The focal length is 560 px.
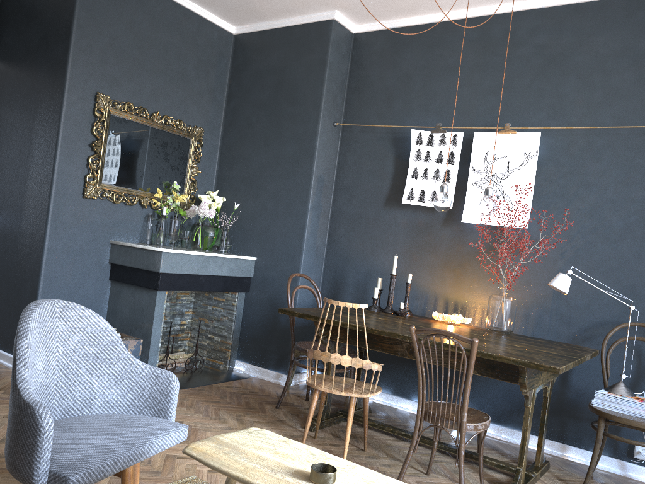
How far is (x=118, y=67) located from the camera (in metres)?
4.17

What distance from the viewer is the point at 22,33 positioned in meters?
4.25

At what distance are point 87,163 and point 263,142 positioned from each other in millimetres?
1435

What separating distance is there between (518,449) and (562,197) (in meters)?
1.65

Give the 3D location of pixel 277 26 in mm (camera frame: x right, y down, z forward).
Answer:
(-385, -1916, 4776)

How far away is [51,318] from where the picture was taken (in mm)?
1890

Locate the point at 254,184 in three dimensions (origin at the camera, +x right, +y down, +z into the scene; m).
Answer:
(-0.58, -0.57, 4.81)

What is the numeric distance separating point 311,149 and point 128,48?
5.16 feet

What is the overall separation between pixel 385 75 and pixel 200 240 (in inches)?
79.1

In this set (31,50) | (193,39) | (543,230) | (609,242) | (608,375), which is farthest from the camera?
(193,39)

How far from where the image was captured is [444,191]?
340 centimetres

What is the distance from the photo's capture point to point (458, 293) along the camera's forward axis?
402 cm

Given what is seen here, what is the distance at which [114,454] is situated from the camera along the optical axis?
5.55 ft

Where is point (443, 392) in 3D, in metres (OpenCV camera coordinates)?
(0.88, 1.02, 4.03)

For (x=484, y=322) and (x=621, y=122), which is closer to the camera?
(x=621, y=122)

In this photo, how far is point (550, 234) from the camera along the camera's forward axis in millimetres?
3697

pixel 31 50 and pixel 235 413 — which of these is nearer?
pixel 235 413

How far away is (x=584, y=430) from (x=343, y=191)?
8.09 ft

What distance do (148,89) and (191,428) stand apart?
8.75ft

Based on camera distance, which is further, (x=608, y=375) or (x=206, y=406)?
(x=206, y=406)

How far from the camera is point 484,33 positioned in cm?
406

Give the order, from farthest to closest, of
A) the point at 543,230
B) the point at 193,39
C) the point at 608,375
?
1. the point at 193,39
2. the point at 543,230
3. the point at 608,375

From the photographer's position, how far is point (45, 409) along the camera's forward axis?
5.05 ft
